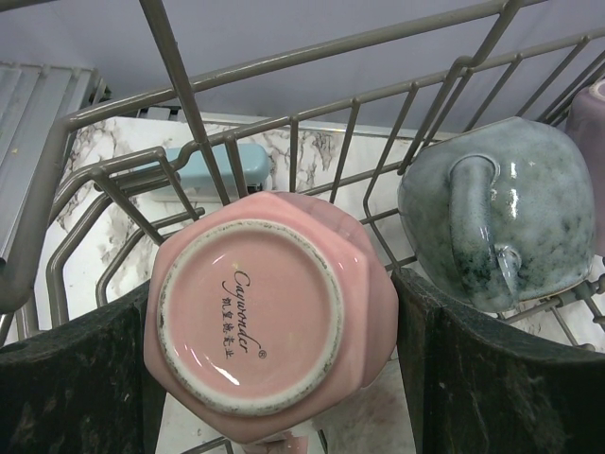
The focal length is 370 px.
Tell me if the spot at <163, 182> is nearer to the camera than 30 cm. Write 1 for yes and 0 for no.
1
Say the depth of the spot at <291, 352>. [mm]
89 mm
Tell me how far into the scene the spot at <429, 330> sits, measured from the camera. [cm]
10.1 cm
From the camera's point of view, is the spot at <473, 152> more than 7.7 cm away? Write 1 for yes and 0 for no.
1
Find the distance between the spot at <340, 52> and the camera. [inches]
4.7 in
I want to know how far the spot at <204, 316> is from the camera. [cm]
9.1 cm
